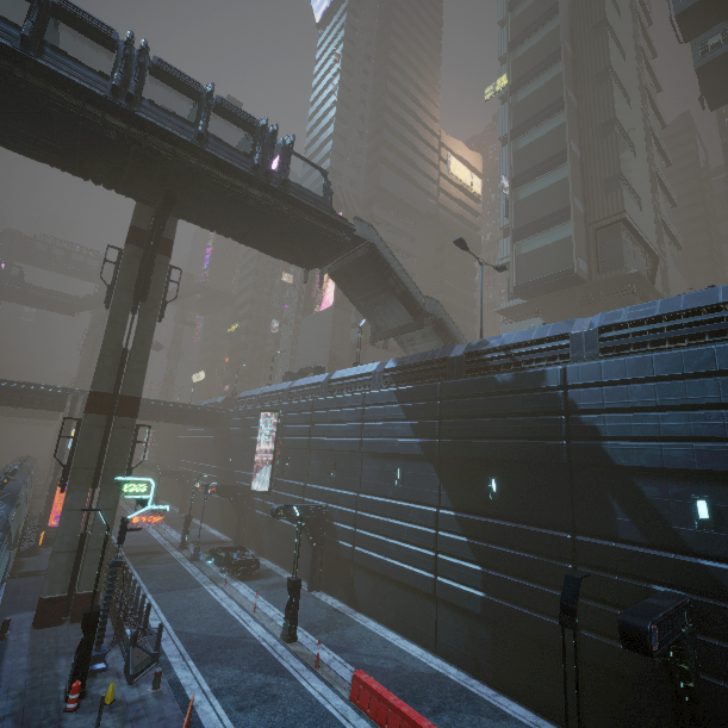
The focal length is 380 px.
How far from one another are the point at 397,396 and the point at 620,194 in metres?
28.9

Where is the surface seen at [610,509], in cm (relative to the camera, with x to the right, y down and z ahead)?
(809, 477, 1237)

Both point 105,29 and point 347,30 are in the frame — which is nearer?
point 105,29

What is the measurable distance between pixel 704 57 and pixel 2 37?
47.5 m

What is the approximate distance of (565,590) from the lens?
8851mm

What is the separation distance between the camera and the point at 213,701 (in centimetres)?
1234

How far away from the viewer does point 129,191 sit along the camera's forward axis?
19.4 metres

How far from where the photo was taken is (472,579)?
1541 cm

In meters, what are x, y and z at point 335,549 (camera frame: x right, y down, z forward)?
(-1.69, 11.05, 22.59)

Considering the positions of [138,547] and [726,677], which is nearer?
[726,677]

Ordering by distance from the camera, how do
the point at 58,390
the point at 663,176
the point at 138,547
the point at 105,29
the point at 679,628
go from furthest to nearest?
the point at 663,176, the point at 58,390, the point at 138,547, the point at 105,29, the point at 679,628

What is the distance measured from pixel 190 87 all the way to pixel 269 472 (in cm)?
2572

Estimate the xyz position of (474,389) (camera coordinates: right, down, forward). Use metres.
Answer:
(5.03, 1.14, 17.23)

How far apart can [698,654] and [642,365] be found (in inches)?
315

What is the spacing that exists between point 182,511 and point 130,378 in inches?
1290

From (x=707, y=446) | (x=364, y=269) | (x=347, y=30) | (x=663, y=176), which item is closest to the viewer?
(x=707, y=446)

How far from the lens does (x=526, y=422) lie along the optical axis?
15.0 m

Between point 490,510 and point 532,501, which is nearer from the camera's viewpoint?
point 532,501

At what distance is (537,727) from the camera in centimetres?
1209

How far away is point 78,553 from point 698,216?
105545 millimetres

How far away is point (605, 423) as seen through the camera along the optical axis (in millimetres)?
12816

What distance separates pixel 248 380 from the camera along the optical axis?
6903 cm

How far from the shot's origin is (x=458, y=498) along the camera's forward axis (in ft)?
55.7
